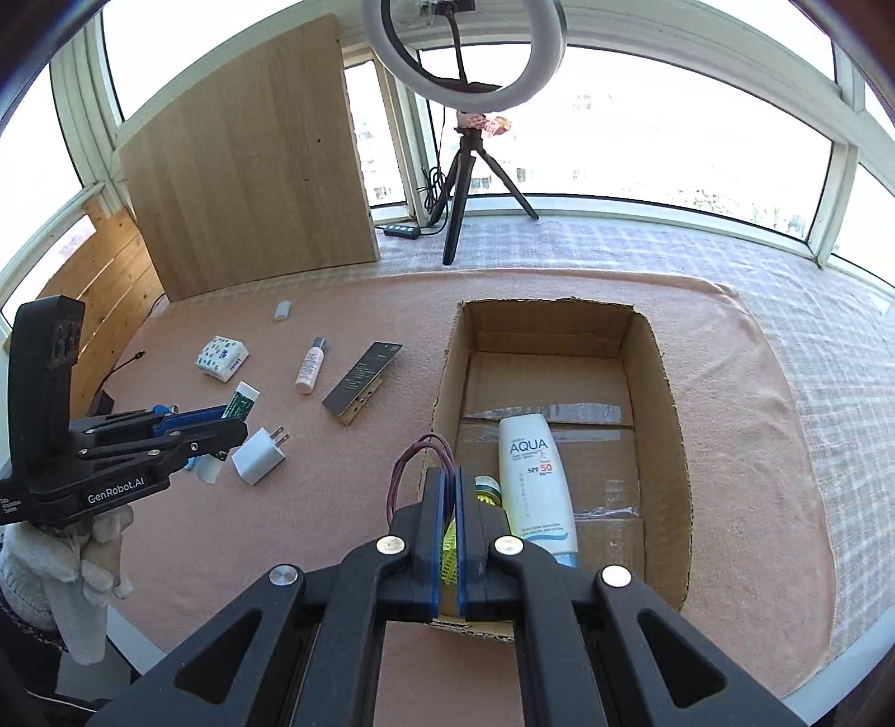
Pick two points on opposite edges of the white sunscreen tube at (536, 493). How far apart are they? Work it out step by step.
Real size ~ 4.7 cm
Edge pixels: (501, 501), (568, 486)
Size in the image = sqrt((568 - 501)**2 + (501 - 486)**2) = 69 px
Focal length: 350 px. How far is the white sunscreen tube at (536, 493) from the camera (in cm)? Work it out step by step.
Depth = focal length * real size / size in the image = 350 * 4.7 / 69 = 23.8 cm
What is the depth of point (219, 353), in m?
0.381
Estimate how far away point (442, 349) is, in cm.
35.9
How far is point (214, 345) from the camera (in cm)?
39.2
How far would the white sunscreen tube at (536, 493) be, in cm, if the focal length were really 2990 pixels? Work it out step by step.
Depth = focal length * real size / size in the image = 2990 * 4.7 / 69 = 203.7 cm
